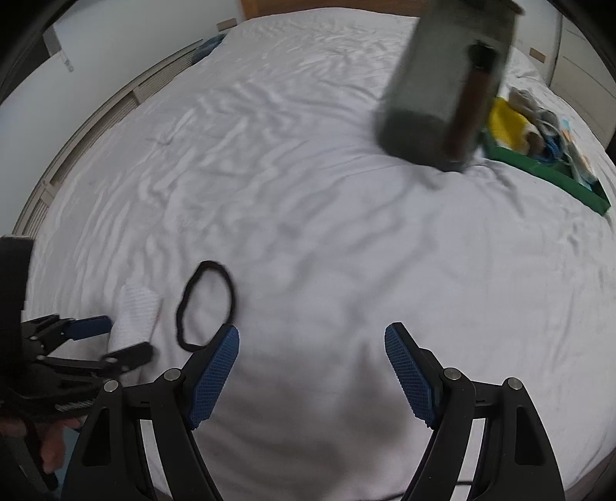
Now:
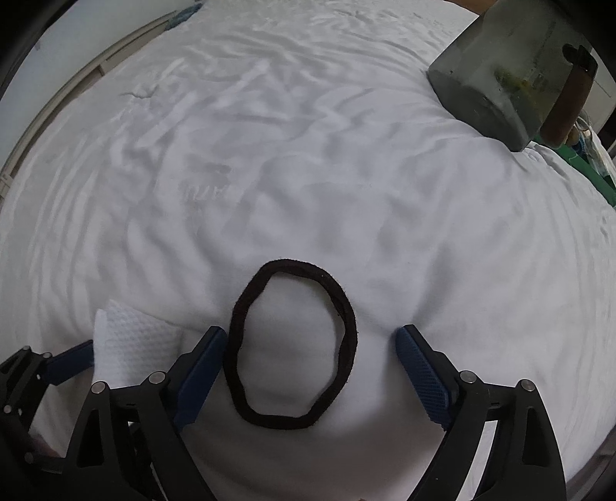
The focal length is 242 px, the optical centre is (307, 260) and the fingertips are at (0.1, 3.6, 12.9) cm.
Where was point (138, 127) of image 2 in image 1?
[157, 173]
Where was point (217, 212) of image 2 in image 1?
[191, 234]
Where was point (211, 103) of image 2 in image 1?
[200, 160]
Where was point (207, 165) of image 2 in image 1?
[192, 205]
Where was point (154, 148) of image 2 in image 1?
[165, 191]
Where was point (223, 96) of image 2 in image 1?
[209, 154]
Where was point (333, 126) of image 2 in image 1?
[266, 178]
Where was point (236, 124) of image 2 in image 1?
[212, 177]
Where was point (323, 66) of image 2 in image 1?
[281, 123]
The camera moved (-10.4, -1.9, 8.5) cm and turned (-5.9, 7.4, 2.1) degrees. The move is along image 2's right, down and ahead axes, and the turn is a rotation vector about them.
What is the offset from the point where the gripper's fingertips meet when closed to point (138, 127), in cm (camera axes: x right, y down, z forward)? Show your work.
In image 1: (157, 173)
Lens distortion: large, but it has little effect on this depth
Without the rotation = (157, 173) rotated by (5.9, -7.4, -2.1) degrees = (97, 140)
Disparity in x = 97 - 138 = -41 px
Pixels from centre = 97 - 307 = -210 px
Depth = (focal length × move right - pixels from centre × move ahead) / disparity = (242 × (-10.4) - (-210) × 8.5) / (-41) = (-2516.8 - (-1785)) / (-41) = -731.8 / (-41) = 17.8 cm
Right of the camera ≈ -17.9 cm
Down from the camera ≈ -14.0 cm
From the fingertips = (right, down, depth) - fingertips = (-17.9, -14.0, 17.8) - (0.1, 3.6, 12.9) = (-18.0, -17.6, 4.9) cm
Would the fingertips close on that exact spot? no
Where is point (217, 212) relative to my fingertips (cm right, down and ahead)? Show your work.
In image 1: (191, 234)
Lens distortion: too large to triangulate
Depth ≈ 13.5 cm
Right of the camera ≈ -5.4 cm
Down from the camera ≈ -2.9 cm
From the fingertips = (right, down, depth) - fingertips = (-5.4, -2.9, 13.5) - (0.1, 3.6, 12.9) = (-5.5, -6.5, 0.6) cm
Would the fingertips close on that exact spot? no
